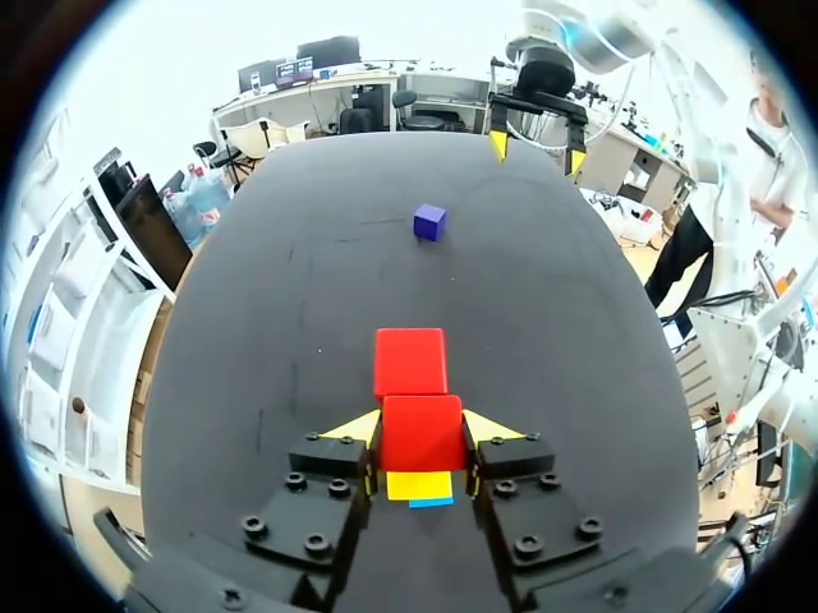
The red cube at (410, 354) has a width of 0.030 metres.
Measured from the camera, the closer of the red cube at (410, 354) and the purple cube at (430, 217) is the red cube.
